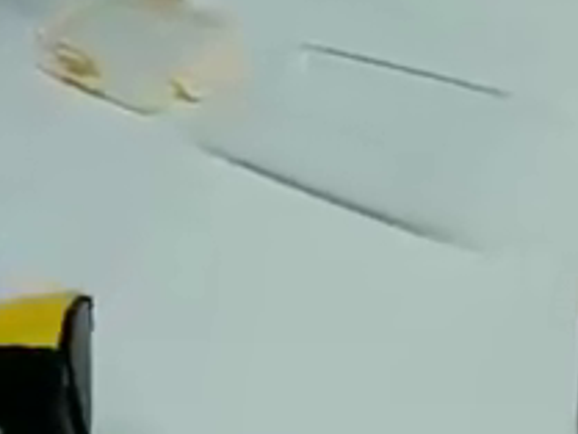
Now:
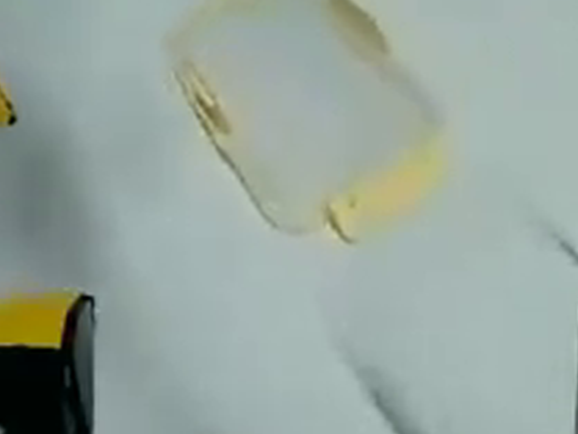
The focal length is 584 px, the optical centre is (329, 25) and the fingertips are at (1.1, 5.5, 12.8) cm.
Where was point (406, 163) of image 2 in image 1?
[220, 49]
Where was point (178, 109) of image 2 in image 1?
[54, 81]
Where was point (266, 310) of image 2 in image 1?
[156, 153]
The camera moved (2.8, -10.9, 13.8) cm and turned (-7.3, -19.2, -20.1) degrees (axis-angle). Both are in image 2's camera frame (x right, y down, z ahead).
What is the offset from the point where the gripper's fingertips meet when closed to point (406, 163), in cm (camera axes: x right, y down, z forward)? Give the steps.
In image 1: (220, 49)
Lens distortion: small
Corrected for the turn = (220, 49) rotated by (7.3, 19.2, 20.1) degrees = (425, -29)
Parallax in y = -29 - 163 = -192 px
Pixels from centre = -29 - 25 = -54 px
Depth = (focal length * move down - pixels from centre * move ahead) / parallax = (584 * (-10.9) - (-54) * 13.8) / (-192) = (-6365.6 - (-745.2)) / (-192) = -5620.4 / (-192) = 29.3 cm
Right of the camera ≈ 3.9 cm
Down from the camera ≈ 7.2 cm
From the fingertips = (right, down, depth) - fingertips = (3.9, 7.2, 29.3) - (1.1, 5.5, 12.8) = (2.8, 1.7, 16.5) cm
Between the fingers? no
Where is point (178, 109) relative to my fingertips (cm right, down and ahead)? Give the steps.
In image 1: (54, 81)
Lens distortion: significant, but it mostly cancels in the depth
Corrected for the turn = (54, 81) rotated by (7.3, 19.2, 20.1) degrees = (274, -51)
Parallax in y = -51 - 109 = -160 px
Pixels from centre = -51 - 25 = -76 px
Depth = (focal length * move down - pixels from centre * move ahead) / parallax = (584 * (-10.9) - (-76) * 13.8) / (-160) = (-6365.6 - (-1048.8)) / (-160) = -5316.8 / (-160) = 33.2 cm
Right of the camera ≈ -8.8 cm
Down from the camera ≈ 4.9 cm
From the fingertips = (right, down, depth) - fingertips = (-8.8, 4.9, 33.2) - (1.1, 5.5, 12.8) = (-9.9, -0.6, 20.4) cm
Between the fingers? no
